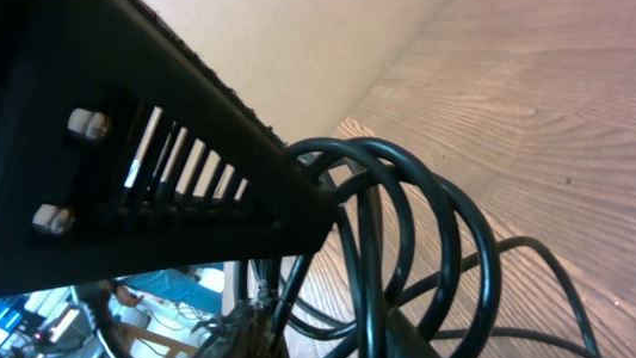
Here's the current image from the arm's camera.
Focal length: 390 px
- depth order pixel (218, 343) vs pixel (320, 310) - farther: pixel (320, 310)
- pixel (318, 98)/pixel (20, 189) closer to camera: pixel (20, 189)
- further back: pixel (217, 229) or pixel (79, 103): pixel (217, 229)
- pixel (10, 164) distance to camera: 68 millimeters
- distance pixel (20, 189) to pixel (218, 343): 45 millimeters
